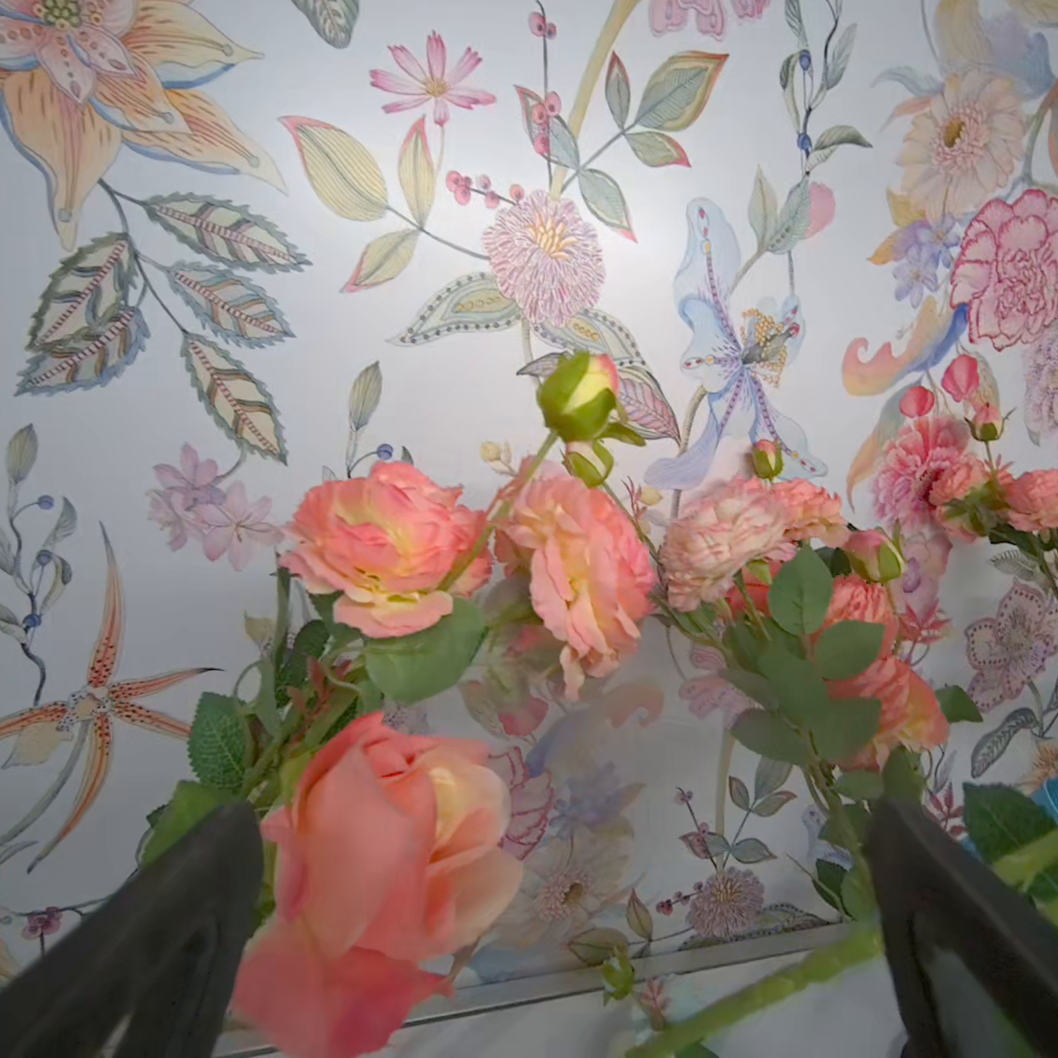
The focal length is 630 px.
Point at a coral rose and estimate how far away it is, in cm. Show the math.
Pixel: (386, 870)
Endpoints: (270, 815), (456, 952)
Span in pixels = sqrt((456 - 270)^2 + (952 - 815)^2) = 231 px
Actual span: about 6.0 cm
Depth = focal length * actual span / span in pixels = 630 * 6.0 / 231 = 16.4 cm
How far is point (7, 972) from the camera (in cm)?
48.5
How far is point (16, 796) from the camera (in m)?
0.465
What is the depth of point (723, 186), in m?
0.532
